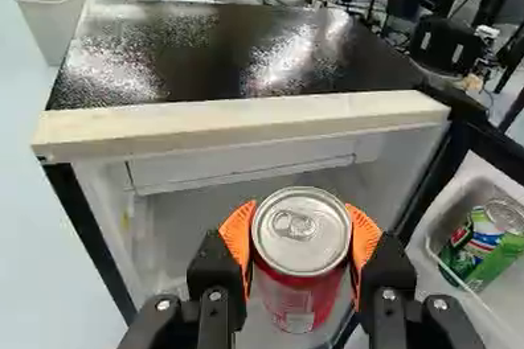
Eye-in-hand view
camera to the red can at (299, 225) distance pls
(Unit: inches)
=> 6.2 in
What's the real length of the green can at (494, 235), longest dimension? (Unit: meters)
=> 0.106 m
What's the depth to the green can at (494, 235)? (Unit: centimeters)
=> 33.9 cm
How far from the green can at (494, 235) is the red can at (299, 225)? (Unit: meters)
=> 0.278 m
